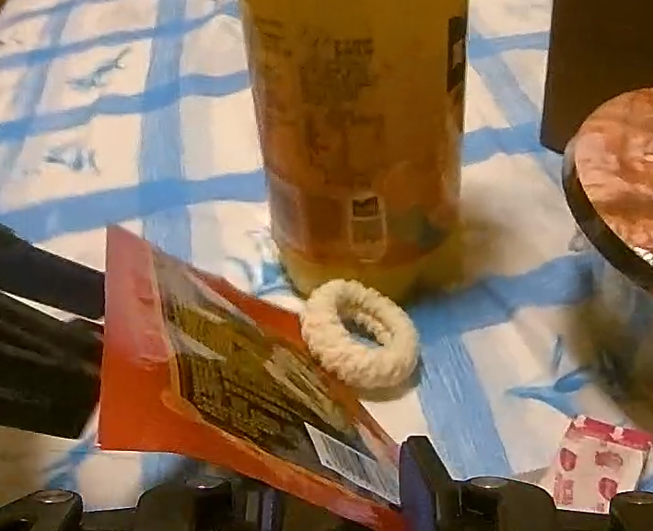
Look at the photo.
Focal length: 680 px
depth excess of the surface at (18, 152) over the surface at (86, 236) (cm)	6.8
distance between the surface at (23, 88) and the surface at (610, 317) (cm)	44.8
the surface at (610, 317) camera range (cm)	24.1
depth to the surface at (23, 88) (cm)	48.7
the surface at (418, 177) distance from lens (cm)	26.2
